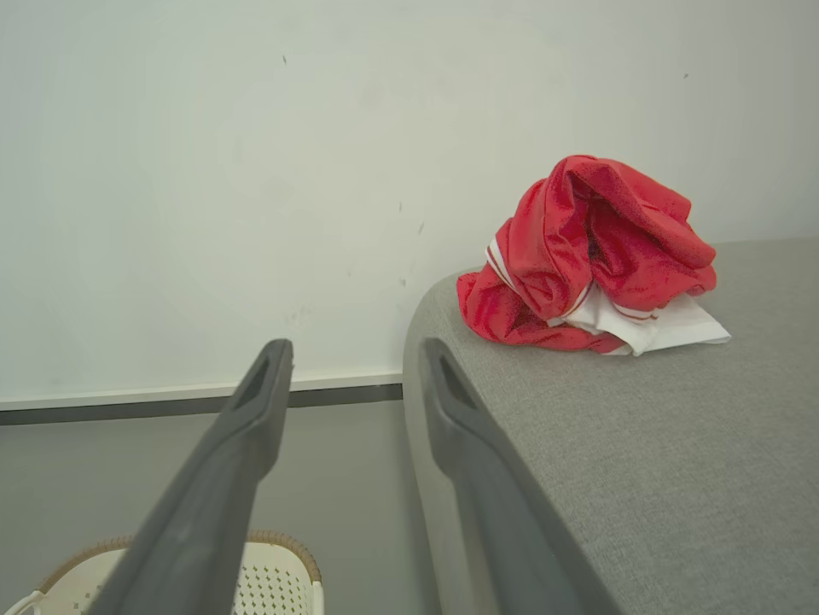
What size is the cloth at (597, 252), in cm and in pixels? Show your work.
Real size ~ 14.4 cm
Edge pixels: (589, 347), (605, 159)
Size in pixels = sqrt((605 - 589)**2 + (347 - 159)**2) = 189 px
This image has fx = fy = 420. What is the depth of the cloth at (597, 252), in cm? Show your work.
Distance = focal length * real size / size in pixels = 420 * 14.4 / 189 = 32.0 cm
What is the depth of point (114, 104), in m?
0.564
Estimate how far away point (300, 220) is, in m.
0.651
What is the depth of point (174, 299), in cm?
71.5
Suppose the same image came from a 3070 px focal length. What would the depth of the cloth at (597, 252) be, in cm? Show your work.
Distance = focal length * real size / size in pixels = 3070 * 14.4 / 189 = 233.9 cm
